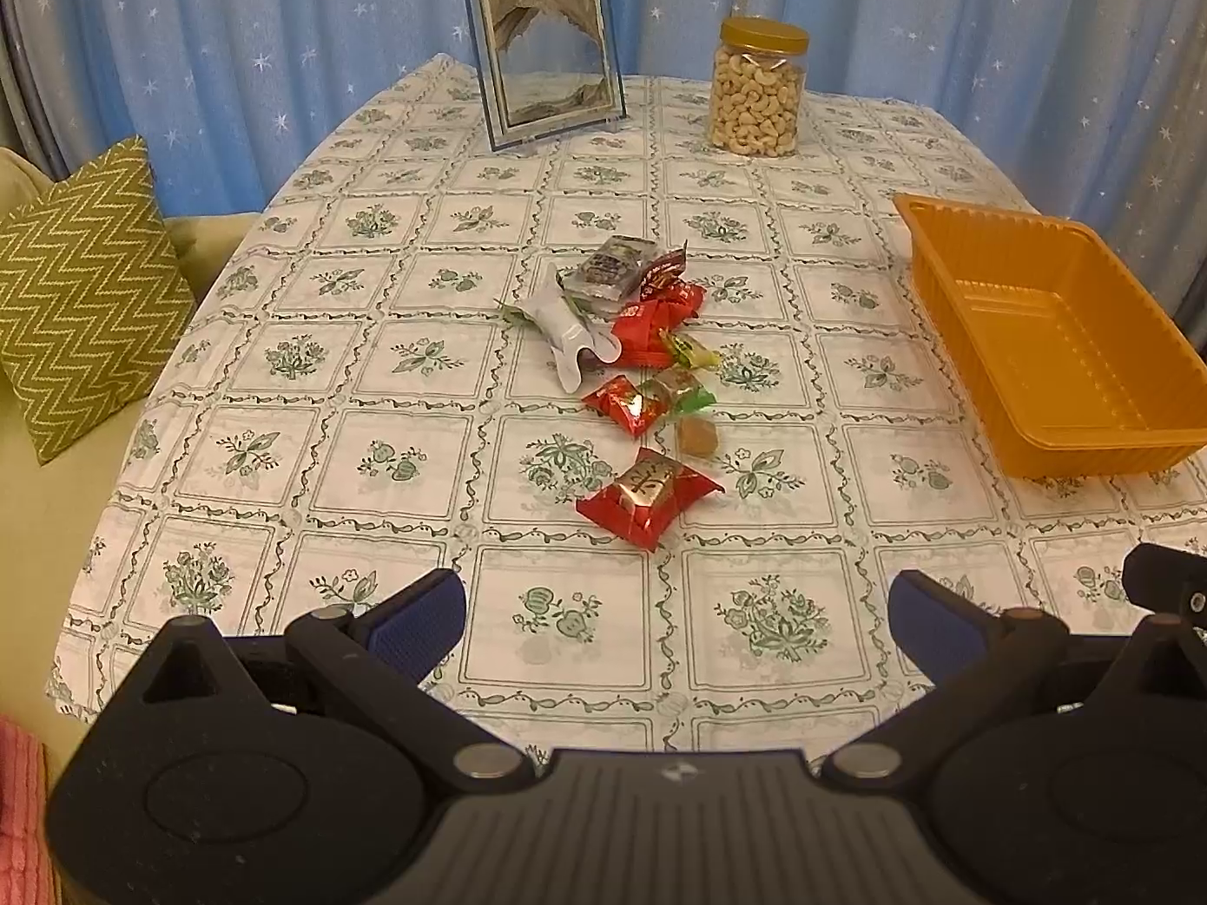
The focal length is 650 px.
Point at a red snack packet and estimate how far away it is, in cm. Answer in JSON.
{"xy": [639, 505], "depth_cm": 30.0}
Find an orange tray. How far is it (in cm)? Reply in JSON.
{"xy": [1083, 380], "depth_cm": 44.0}
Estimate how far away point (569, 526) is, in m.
0.32
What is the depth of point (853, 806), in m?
0.05
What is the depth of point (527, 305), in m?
0.41
